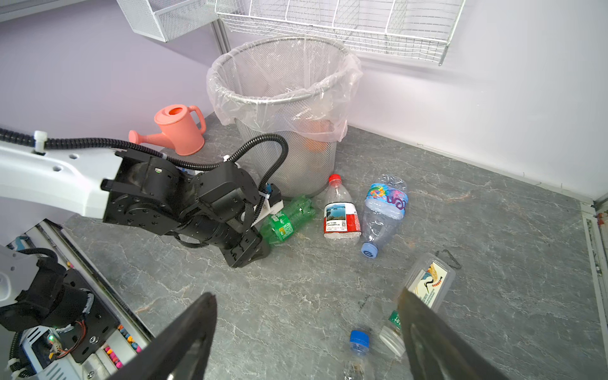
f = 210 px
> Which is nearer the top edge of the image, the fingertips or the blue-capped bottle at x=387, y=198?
the blue-capped bottle at x=387, y=198
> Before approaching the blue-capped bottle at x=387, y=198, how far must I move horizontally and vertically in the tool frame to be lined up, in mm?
right: 182 mm and down: 154 mm
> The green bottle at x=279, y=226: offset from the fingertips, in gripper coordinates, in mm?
left: 55 mm, down: 178 mm and forward: 292 mm
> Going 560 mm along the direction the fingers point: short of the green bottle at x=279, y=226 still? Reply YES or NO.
NO
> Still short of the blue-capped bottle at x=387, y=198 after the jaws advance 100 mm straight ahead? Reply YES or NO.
YES
